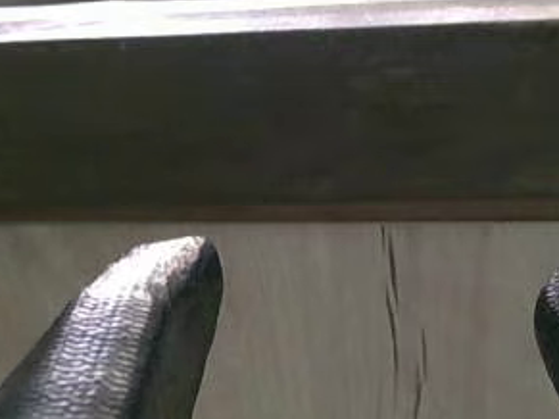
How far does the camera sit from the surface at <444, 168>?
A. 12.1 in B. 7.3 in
A
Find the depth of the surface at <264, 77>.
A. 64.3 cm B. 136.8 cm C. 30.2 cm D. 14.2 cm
C
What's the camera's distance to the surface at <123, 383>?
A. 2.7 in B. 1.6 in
A
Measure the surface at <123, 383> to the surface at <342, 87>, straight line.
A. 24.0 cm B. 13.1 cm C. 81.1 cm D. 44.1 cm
A
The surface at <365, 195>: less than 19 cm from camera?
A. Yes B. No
B
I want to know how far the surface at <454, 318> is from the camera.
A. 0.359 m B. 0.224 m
A
